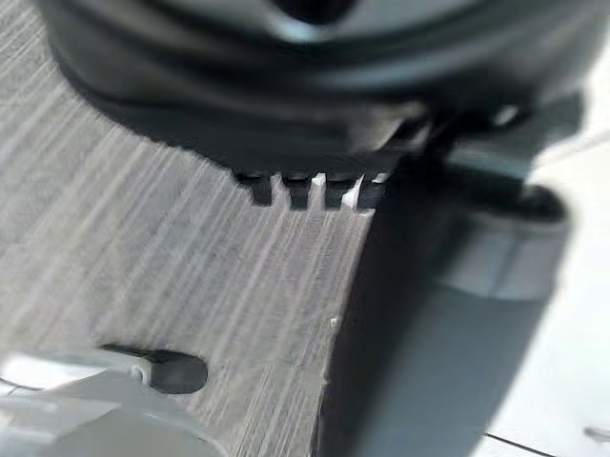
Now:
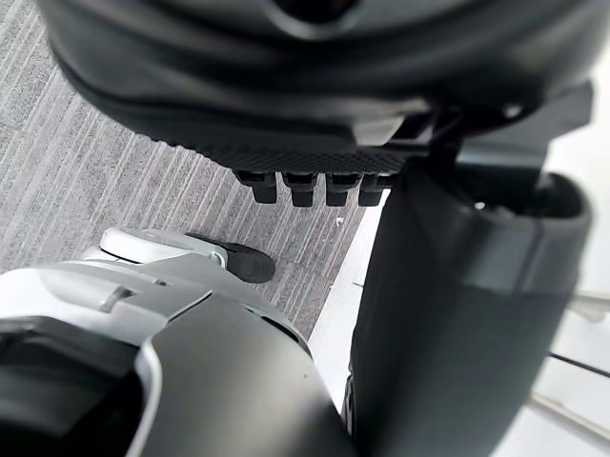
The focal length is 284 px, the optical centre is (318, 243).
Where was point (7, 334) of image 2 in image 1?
out of view
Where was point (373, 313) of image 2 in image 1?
on the gripper
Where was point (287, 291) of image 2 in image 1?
[290, 396]
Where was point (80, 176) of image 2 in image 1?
[85, 292]
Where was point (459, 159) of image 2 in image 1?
moved
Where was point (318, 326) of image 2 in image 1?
hidden
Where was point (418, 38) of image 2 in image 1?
on the gripper
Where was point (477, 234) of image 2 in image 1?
on the gripper
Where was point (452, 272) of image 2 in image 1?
on the gripper
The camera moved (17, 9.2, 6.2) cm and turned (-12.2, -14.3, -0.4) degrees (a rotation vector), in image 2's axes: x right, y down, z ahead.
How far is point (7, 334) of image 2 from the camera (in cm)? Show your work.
Match in image 1: out of view, so can't triangulate
Depth ≈ 5.0 cm
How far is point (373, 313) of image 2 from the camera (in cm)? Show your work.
Match in image 1: it moves with the camera, so can't triangulate
Depth ≈ 6.5 cm
